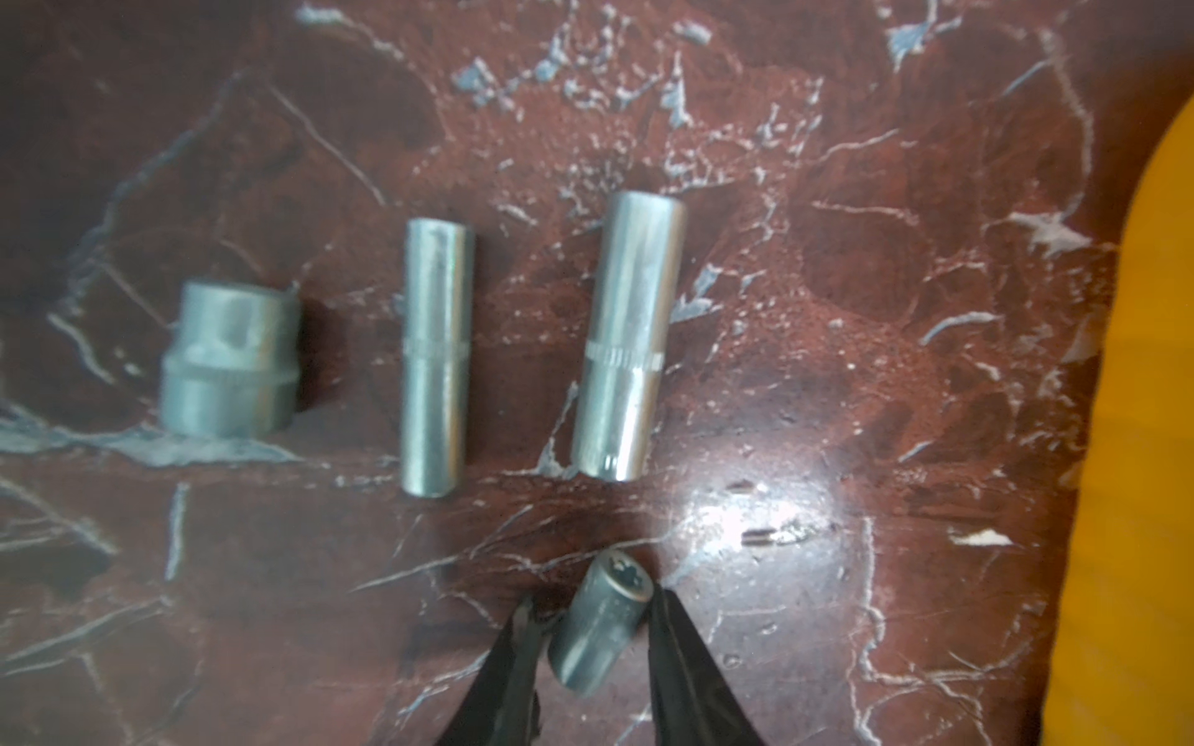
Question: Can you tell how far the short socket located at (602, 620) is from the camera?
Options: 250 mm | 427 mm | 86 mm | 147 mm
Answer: 86 mm

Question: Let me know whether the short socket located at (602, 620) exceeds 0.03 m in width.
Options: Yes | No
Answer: No

